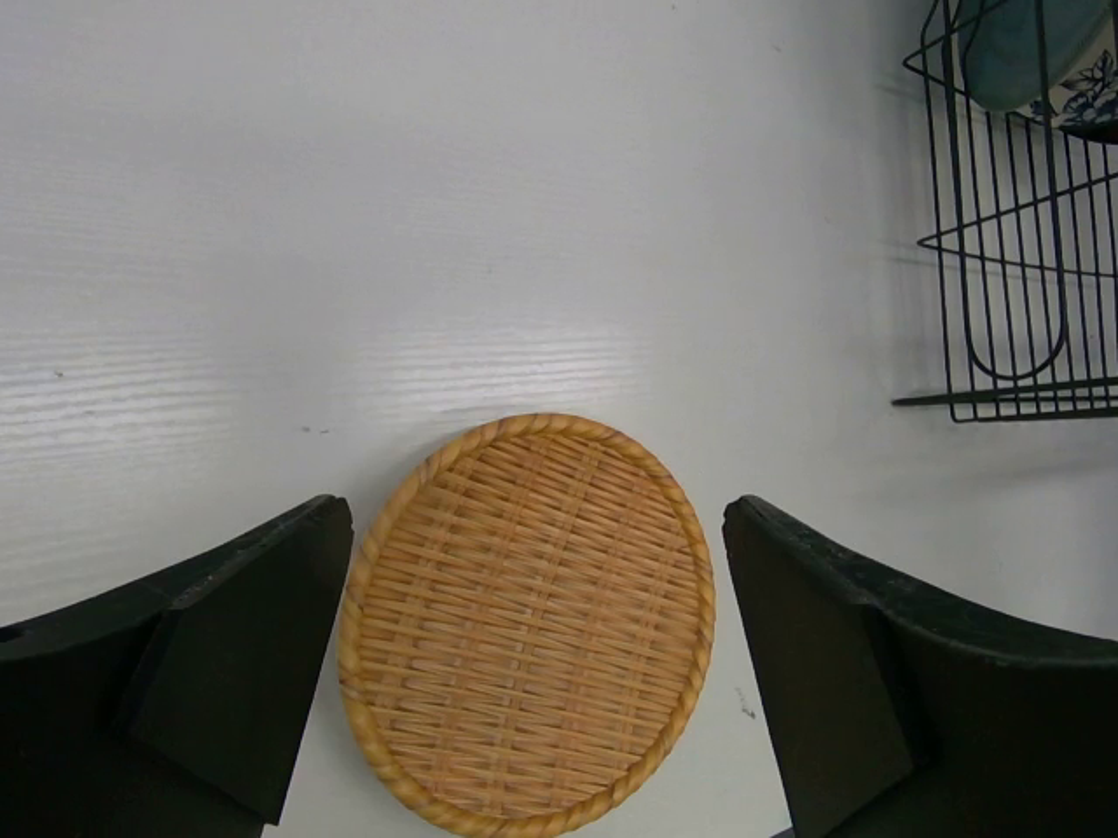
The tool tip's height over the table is 142 millimetres.
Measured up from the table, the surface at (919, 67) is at 0 millimetres.
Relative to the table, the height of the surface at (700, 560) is 19 millimetres.
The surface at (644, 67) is 0 millimetres above the table.
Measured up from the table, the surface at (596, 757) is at 15 millimetres.
